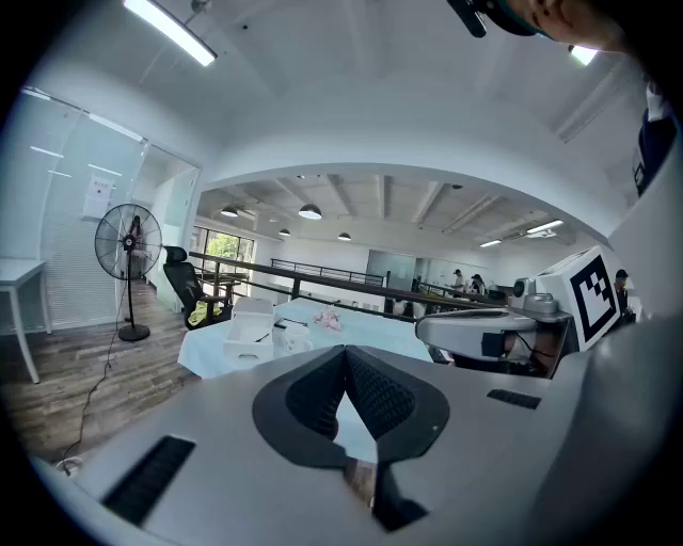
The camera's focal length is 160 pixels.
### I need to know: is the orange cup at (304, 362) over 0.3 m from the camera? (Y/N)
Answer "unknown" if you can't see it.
unknown

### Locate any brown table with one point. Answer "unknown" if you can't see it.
unknown

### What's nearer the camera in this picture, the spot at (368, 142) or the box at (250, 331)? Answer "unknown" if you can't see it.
the box at (250, 331)

